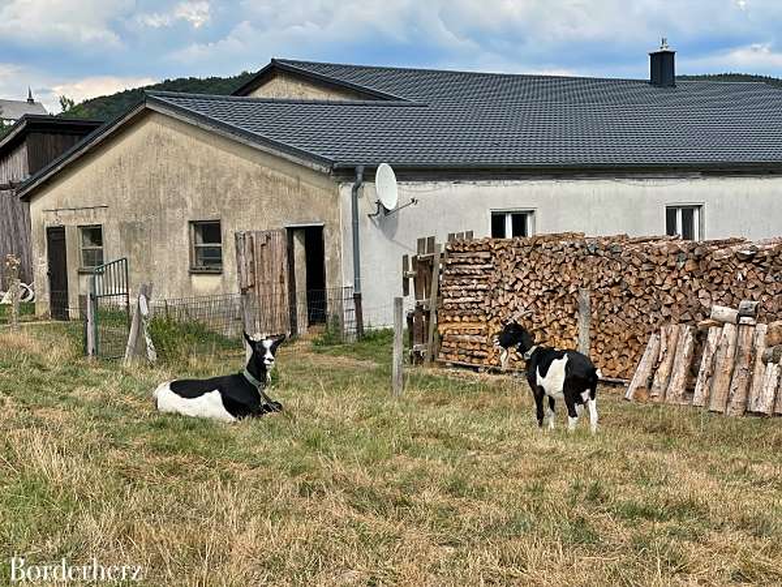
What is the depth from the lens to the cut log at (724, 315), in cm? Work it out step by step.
Edge pixels: (710, 312), (738, 317)
True span across the line of sight ≈ 33.8 cm
Apparent span = √((738 - 710)² + (317 - 312)²) = 28 px
Focal length ≈ 1000 px
Distance = focal length × true span / apparent span = 1000 × 33.8 / 28 = 1207.1 cm
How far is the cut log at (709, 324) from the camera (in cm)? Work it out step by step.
Edge pixels: (696, 327), (721, 322)
True span across the line of sight ≈ 29.5 cm
Apparent span = √((721 - 696)² + (327 - 322)²) = 25 px
Distance = focal length × true span / apparent span = 1000 × 29.5 / 25 = 1180.0 cm
